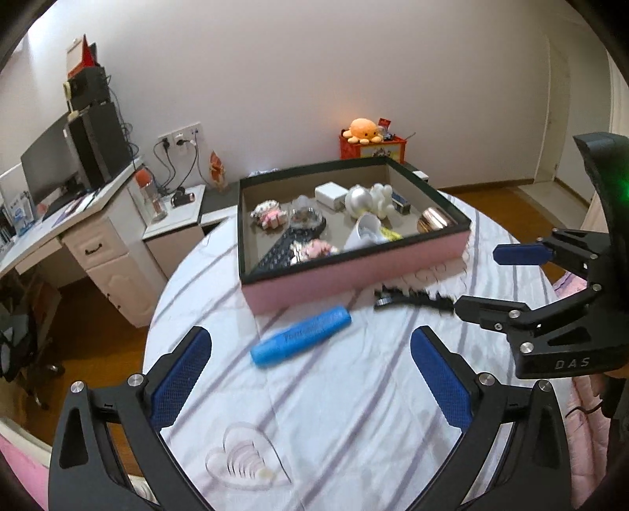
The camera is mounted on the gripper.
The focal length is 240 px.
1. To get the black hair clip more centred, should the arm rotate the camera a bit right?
Yes
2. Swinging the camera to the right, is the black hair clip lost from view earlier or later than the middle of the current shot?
Later
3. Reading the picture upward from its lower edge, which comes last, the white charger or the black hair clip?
The white charger
